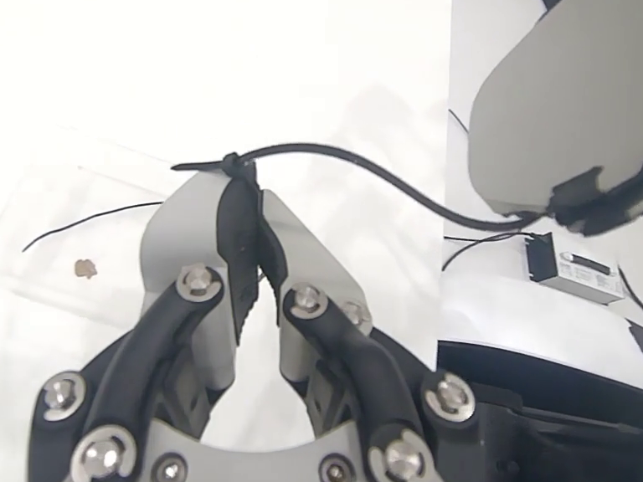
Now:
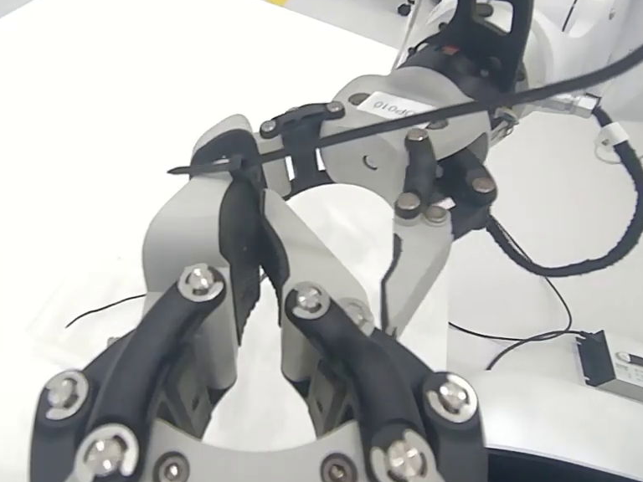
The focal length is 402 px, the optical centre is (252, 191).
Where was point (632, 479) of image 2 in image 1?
[576, 368]
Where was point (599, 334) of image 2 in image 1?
[547, 236]
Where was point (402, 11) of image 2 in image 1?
out of view
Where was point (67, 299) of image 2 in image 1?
[20, 219]
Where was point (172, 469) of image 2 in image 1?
on the gripper
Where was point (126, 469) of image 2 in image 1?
on the gripper
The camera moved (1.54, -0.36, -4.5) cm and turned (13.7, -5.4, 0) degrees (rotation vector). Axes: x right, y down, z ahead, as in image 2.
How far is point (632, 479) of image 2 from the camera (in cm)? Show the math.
In image 1: (576, 368)
Lens distortion: too large to triangulate
Depth ≈ 49.8 cm
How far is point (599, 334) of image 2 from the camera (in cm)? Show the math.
In image 1: (547, 236)
Lens distortion: too large to triangulate
Depth ≈ 98.4 cm
